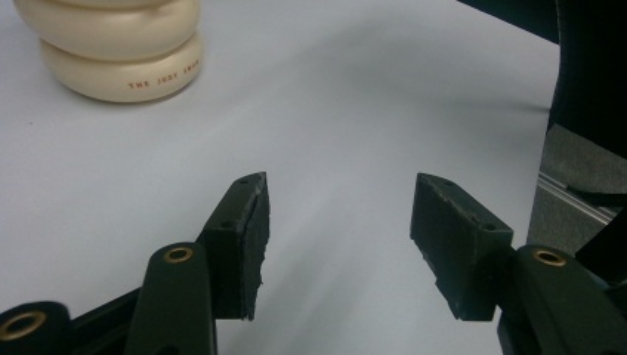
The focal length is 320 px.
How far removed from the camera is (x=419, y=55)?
0.348m

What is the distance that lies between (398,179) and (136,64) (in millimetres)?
192

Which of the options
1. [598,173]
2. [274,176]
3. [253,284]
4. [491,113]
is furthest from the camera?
[598,173]

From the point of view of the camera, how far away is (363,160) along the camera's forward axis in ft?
0.783

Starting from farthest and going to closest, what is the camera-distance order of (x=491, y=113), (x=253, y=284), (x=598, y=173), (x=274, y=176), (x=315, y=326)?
(x=598, y=173), (x=491, y=113), (x=274, y=176), (x=315, y=326), (x=253, y=284)

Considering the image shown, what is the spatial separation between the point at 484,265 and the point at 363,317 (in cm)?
11.3

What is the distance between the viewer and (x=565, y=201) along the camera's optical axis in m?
0.971

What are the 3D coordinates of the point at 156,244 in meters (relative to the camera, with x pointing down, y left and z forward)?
(0.036, 0.084, 0.171)

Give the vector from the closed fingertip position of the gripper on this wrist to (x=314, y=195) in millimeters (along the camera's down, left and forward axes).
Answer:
(5, 9, 97)

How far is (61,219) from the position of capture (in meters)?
0.169

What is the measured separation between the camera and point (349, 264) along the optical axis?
188 millimetres

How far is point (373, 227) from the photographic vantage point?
0.676 feet

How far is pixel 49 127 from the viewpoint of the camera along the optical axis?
0.660 feet

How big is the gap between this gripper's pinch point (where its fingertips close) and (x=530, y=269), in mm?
62

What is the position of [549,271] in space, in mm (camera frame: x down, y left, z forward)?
(18, -46, 62)

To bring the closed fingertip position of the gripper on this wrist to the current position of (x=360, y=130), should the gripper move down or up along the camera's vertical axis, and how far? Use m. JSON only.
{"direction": "up", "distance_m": 0.045}

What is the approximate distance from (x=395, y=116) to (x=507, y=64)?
20.5cm

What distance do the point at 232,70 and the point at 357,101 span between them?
4.28 inches

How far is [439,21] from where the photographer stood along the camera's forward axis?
1.336 feet

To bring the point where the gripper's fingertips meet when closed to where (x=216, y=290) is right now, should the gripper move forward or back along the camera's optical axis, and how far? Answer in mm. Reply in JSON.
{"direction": "back", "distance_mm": 41}

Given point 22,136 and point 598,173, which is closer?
point 22,136

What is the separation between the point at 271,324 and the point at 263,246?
0.085m

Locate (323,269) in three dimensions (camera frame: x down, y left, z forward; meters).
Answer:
(0.052, -0.005, 0.182)

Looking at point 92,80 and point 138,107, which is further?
point 138,107

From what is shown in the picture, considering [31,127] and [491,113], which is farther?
[491,113]

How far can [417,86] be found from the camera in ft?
1.021
